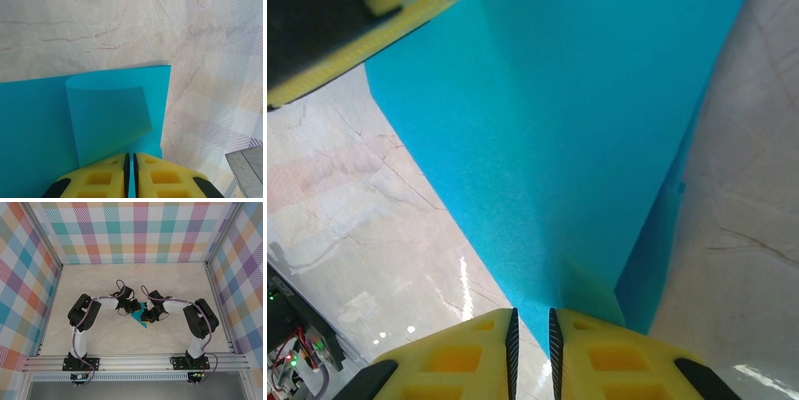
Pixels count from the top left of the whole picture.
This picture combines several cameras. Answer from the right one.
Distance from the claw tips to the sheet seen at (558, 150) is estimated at 5.1 cm.
